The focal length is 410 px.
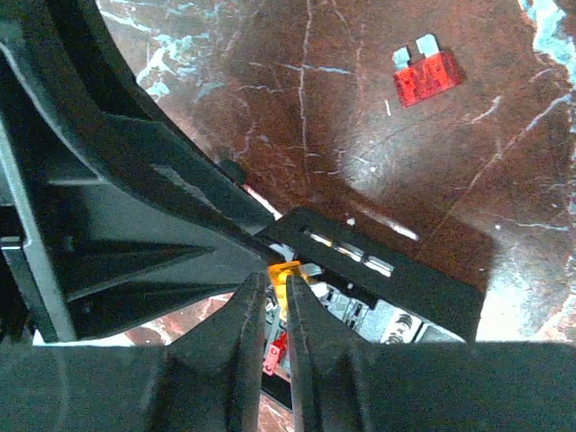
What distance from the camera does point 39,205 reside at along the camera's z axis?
0.321 ft

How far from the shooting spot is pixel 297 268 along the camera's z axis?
15.3cm

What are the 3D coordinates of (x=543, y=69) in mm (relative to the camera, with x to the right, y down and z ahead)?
(75, -43, 122)

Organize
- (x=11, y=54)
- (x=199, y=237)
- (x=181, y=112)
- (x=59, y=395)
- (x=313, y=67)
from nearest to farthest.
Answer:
(x=59, y=395) < (x=11, y=54) < (x=199, y=237) < (x=313, y=67) < (x=181, y=112)

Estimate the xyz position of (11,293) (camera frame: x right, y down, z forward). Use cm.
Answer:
(-8.0, 2.2, 11.5)

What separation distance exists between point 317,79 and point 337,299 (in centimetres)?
8.4

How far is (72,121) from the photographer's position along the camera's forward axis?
0.087m

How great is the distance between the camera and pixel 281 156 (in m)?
0.179

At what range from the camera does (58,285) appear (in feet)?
0.369

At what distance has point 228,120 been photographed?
0.186 m

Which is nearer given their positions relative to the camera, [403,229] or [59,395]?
[59,395]

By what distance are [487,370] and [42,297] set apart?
0.388 feet

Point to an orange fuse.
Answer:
(286, 272)

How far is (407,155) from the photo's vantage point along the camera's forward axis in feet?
0.497

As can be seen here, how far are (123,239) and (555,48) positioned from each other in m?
0.138

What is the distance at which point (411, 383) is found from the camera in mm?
33

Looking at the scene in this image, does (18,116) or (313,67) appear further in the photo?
(313,67)

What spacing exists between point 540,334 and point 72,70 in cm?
17.0
